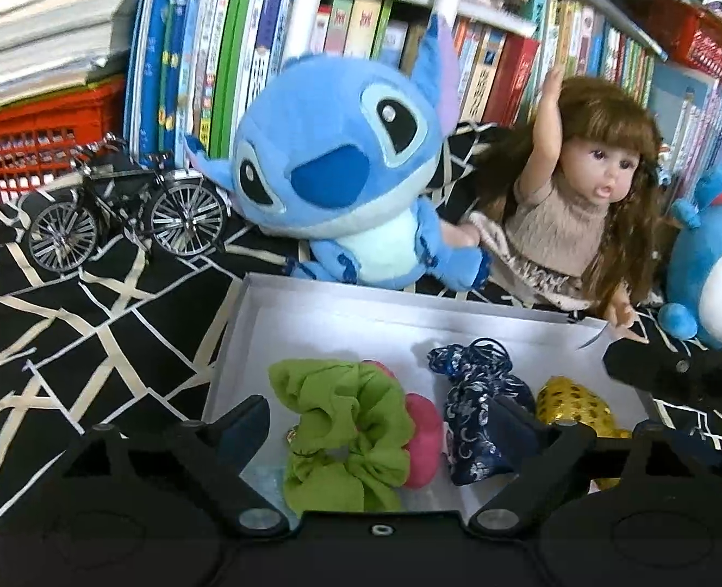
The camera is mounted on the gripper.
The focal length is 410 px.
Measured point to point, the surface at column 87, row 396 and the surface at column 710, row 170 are 24 inches apart.
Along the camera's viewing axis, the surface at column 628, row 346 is 5 inches out.
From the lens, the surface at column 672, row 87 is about 15 inches away.
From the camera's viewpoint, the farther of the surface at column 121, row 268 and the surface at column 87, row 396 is the surface at column 121, row 268.
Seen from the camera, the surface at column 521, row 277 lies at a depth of 14 inches.
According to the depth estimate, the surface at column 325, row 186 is 9 inches from the camera.
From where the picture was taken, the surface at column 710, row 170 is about 13 inches away.
